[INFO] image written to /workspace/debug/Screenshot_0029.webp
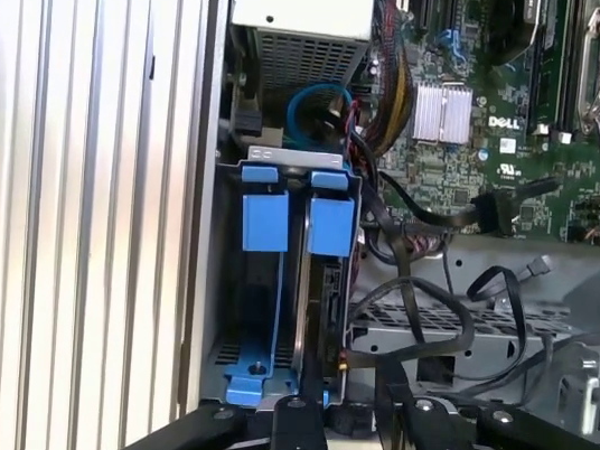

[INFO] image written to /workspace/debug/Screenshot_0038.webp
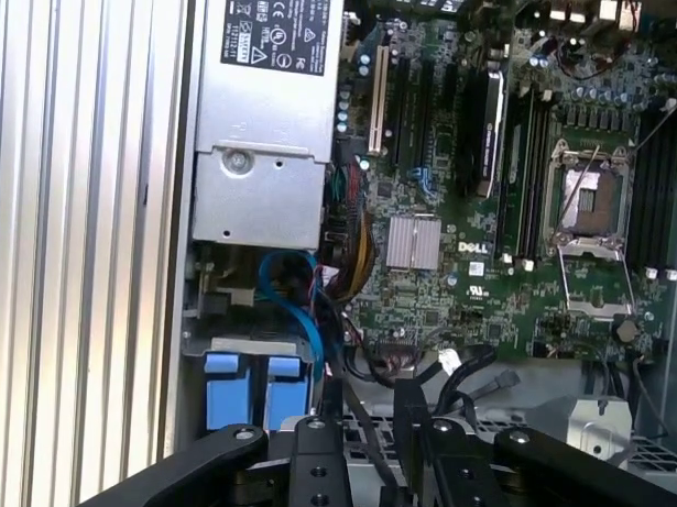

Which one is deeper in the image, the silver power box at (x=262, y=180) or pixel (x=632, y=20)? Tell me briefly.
Pixel (x=632, y=20) is the farther one.

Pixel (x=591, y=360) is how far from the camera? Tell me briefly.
390mm or so.

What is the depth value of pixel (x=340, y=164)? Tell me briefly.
Its depth is about 293mm.

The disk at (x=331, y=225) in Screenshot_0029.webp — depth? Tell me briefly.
Estimated at 209mm.

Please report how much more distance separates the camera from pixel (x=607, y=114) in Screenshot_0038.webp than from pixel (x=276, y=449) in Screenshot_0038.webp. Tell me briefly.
Around 268mm, I think.

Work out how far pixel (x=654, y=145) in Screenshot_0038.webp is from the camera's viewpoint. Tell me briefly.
Close to 383mm.

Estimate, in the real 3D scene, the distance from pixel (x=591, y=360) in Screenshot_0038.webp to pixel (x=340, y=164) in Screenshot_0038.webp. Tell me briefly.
Looks like 292mm.

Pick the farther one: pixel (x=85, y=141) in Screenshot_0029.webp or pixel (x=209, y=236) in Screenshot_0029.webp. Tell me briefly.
That's pixel (x=85, y=141) in Screenshot_0029.webp.

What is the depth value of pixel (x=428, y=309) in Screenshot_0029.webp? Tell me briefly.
Looks like 346mm.

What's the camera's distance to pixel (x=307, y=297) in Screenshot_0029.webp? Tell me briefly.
The camera is 216mm from pixel (x=307, y=297) in Screenshot_0029.webp.

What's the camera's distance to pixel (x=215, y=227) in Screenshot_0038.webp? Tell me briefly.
Somewhere near 212mm.

